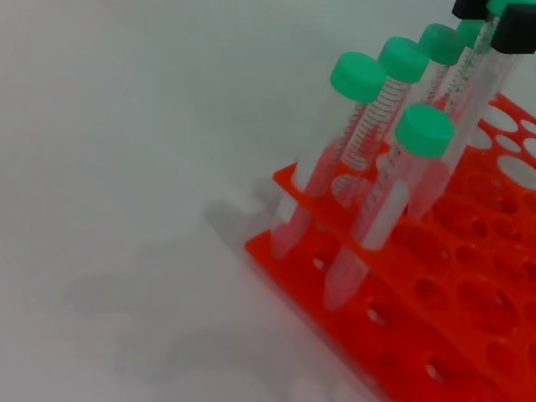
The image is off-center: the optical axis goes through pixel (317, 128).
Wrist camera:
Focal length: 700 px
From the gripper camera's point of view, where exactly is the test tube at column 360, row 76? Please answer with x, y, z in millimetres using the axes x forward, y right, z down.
(271, 17, -20)

